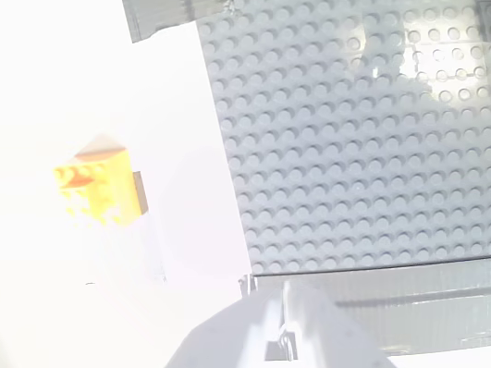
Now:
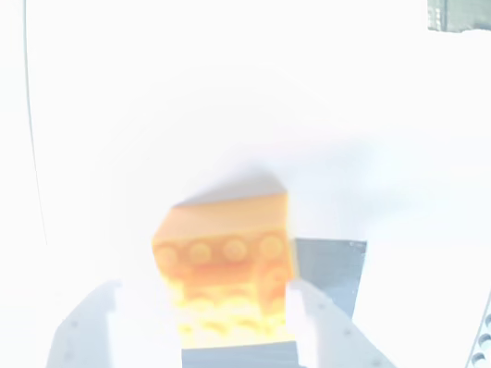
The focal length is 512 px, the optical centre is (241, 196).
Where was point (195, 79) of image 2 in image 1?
[44, 104]
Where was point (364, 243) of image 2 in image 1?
[137, 172]
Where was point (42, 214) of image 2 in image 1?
[3, 188]
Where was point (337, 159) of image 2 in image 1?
[108, 127]
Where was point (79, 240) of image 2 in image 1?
[19, 199]
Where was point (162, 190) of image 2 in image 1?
[44, 162]
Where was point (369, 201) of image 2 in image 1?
[130, 146]
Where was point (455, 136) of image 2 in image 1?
[163, 96]
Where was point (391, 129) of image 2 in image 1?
[128, 103]
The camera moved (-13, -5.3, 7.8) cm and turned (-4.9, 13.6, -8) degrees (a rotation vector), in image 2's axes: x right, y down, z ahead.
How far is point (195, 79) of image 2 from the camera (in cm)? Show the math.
In image 1: (44, 104)
Lens distortion: too large to triangulate
Depth ≈ 12.1 cm
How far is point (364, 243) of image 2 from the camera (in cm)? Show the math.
In image 1: (137, 172)
Lens distortion: small
Corrected for the turn = (137, 172) rotated by (4.9, -13.6, 8) degrees = (8, 99)
Parallax in x = 8 − 364 = -356 px
Pixels from centre = 8 − 241 = -233 px
Depth = (focal length × move right − pixels from centre × move ahead) / parallax = (512 × (-13) − (-233) × 7.8) / (-356) = (-6656 − (-1817.4)) / (-356) = -4838.6 / (-356) = 13.6 cm
